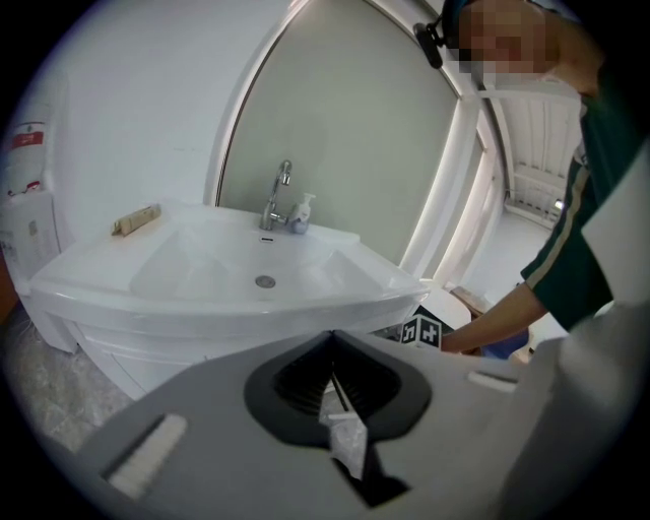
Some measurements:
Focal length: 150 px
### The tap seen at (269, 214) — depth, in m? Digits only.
0.533

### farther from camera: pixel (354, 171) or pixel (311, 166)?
pixel (354, 171)

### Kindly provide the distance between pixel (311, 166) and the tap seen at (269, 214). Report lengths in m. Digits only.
0.377

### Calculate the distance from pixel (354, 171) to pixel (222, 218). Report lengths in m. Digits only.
0.732

